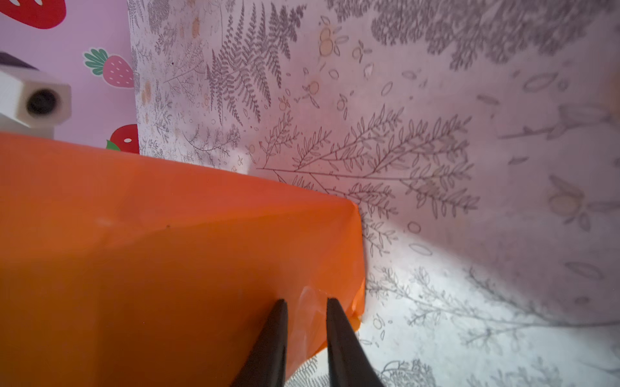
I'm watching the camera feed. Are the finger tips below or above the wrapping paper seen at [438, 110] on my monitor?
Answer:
Below.
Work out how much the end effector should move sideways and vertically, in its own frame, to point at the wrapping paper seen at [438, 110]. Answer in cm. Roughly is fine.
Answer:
Right: 6 cm; up: 7 cm.
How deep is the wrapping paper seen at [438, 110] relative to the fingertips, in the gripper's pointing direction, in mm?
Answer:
50 mm.
